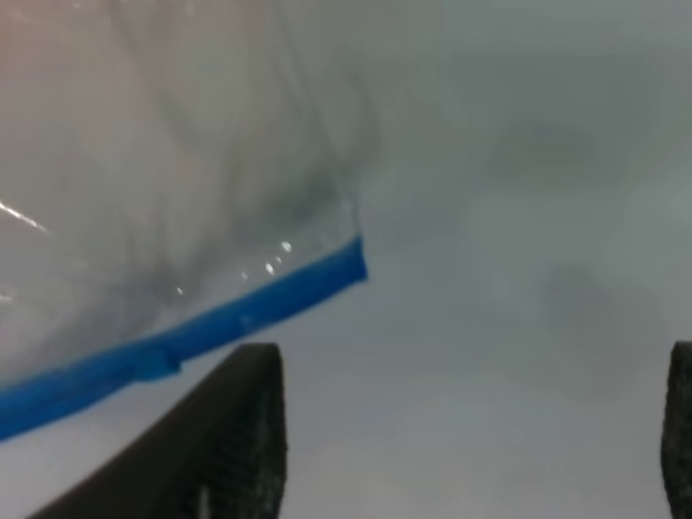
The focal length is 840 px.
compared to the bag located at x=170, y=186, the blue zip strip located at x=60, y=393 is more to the left in this shot.
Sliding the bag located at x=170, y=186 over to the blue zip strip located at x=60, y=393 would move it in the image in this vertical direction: down.
